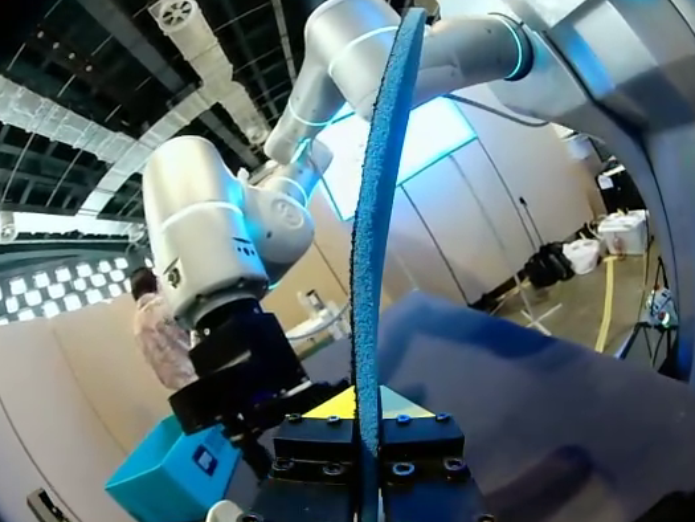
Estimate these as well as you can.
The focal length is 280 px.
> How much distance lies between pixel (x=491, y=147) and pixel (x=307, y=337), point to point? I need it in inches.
81.8 in
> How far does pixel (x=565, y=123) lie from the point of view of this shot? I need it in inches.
12.5 in
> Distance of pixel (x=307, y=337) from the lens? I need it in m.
1.781 m
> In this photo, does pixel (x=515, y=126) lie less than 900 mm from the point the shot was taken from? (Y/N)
N
